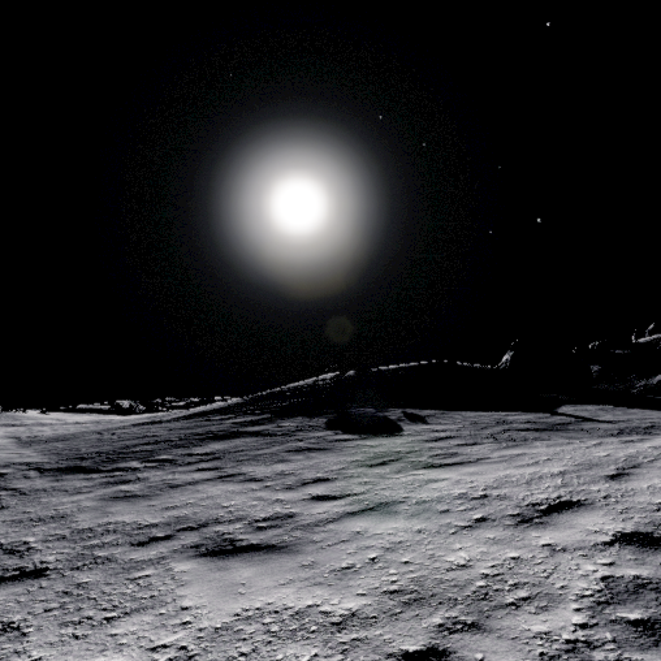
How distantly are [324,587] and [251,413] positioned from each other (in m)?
15.7

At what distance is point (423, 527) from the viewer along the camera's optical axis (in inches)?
166

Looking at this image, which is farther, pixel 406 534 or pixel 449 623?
pixel 406 534

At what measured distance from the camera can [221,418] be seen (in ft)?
59.2

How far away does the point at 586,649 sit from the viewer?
2030 millimetres

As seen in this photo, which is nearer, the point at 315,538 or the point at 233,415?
the point at 315,538

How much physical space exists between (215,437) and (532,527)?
1128cm

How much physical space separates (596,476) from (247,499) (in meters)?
5.02

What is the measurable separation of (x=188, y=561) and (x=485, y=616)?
10.6ft

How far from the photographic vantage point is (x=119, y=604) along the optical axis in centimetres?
352

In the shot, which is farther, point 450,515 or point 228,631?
point 450,515

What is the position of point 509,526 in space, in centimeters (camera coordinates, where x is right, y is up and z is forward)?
(176, -195, 386)

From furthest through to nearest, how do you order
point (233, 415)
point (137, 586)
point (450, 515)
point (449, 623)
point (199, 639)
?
1. point (233, 415)
2. point (450, 515)
3. point (137, 586)
4. point (199, 639)
5. point (449, 623)

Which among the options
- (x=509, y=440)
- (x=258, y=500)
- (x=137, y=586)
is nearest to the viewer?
(x=137, y=586)

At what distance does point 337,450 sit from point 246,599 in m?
6.56

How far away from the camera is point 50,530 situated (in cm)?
599

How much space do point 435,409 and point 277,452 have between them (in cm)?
696

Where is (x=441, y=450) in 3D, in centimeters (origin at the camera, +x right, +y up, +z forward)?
(238, -262, 856)

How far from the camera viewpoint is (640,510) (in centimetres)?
370

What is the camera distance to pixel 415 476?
6.65 m

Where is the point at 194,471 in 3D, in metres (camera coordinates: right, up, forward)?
(-2.99, -3.19, 9.15)

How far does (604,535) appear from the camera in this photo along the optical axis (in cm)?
331

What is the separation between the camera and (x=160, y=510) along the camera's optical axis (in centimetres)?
642
